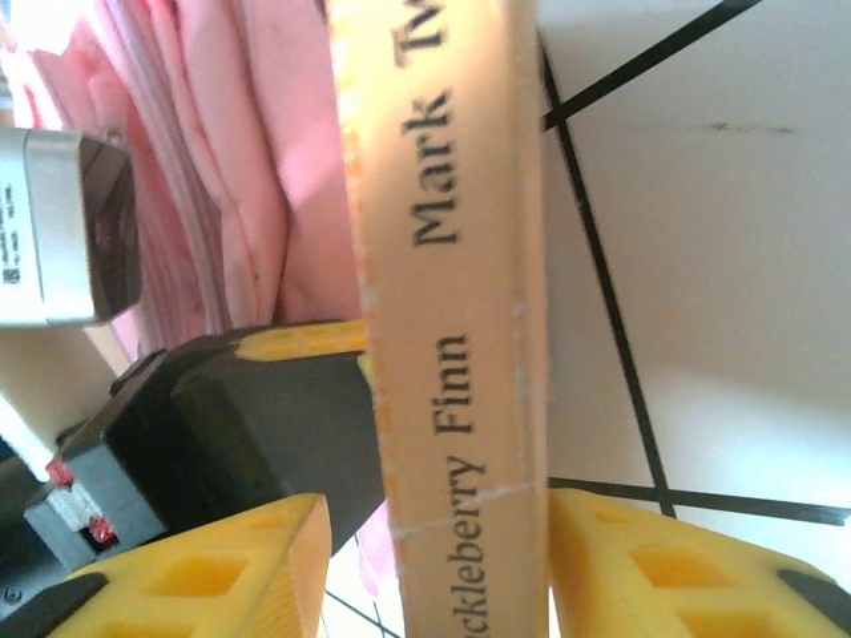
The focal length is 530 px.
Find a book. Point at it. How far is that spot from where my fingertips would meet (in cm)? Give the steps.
Where the fingertips would meet: pixel (436, 518), depth ≈ 9.3 cm
Book: pixel (435, 76), depth ≈ 5.0 cm
Forward = object depth - fingertip depth = 5.0 - 9.3 = -4.3 cm
Right of the fingertips ≈ -0.1 cm
Down from the fingertips ≈ -5.8 cm
Total distance = sqrt(forward^2 + right^2 + down^2) = sqrt((-4.3)^2 + (-0.1)^2 + (-5.8)^2) = 7.2 cm
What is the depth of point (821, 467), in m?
0.102
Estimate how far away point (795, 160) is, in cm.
9.4
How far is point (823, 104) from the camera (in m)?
0.090
